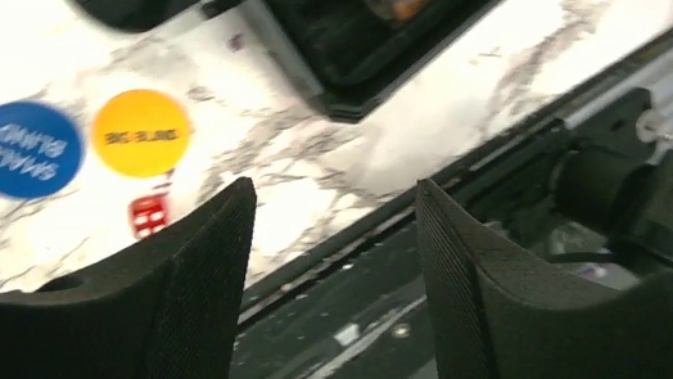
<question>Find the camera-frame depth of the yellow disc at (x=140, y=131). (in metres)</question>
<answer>around 0.261 m</answer>
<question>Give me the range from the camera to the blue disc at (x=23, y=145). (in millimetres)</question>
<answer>around 240 mm</answer>
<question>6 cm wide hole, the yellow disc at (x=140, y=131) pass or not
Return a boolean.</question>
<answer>true</answer>
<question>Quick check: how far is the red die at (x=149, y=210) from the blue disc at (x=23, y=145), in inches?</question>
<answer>around 2.7 in</answer>
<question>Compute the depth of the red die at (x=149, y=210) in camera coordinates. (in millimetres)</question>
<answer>around 273 mm</answer>
